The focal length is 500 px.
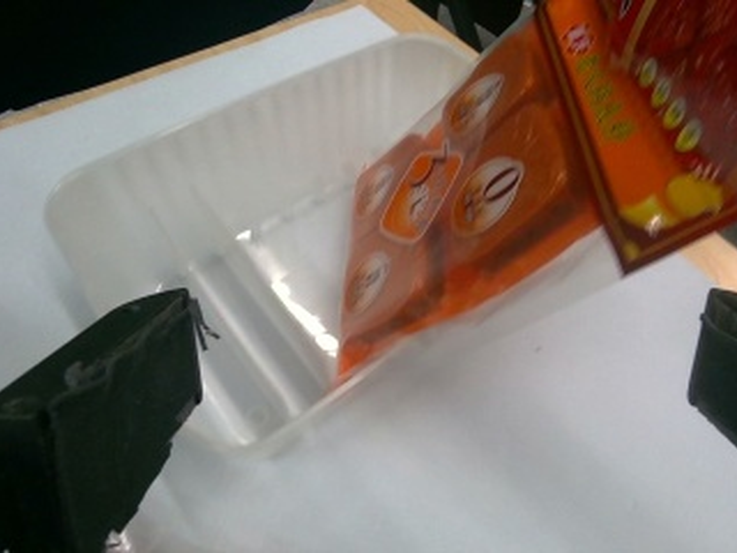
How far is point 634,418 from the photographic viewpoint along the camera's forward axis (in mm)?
268

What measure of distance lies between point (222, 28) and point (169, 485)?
1.308 meters

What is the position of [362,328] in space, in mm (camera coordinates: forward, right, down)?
(241, -2, 25)

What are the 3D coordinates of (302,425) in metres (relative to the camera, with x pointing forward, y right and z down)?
(0.239, -0.031, 0.070)

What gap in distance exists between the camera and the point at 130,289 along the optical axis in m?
0.284

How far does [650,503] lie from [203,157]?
0.293 meters

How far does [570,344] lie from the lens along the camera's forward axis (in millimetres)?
291

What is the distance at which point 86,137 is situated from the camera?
1.245 feet

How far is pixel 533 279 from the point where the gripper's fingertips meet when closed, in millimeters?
95

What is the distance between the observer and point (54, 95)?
3.819ft

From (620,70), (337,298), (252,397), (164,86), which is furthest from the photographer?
(164,86)

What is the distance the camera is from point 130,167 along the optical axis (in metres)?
0.249

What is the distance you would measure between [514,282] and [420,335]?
0.053m

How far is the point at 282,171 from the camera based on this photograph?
0.314 m

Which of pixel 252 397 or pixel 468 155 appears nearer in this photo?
pixel 468 155

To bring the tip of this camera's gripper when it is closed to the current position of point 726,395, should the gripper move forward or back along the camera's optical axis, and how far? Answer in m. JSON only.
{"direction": "back", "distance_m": 0.037}

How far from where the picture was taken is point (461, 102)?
0.862 feet

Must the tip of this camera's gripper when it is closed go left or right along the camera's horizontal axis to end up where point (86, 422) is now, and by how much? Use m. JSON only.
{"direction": "left", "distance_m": 0.049}

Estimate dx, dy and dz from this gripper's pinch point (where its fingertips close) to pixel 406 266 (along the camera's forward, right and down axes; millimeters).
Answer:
(123, 2, -11)

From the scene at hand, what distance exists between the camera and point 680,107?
0.155 meters

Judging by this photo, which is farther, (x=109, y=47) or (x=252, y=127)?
(x=109, y=47)

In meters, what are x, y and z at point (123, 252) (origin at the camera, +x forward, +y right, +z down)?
(0.270, -0.128, -0.013)

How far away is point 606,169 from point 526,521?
0.174 m

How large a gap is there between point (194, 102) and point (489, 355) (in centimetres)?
30.2

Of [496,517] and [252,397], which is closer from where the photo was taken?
[496,517]

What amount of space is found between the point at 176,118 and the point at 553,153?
0.310 m

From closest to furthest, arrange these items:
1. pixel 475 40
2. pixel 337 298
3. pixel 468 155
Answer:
pixel 468 155 → pixel 337 298 → pixel 475 40
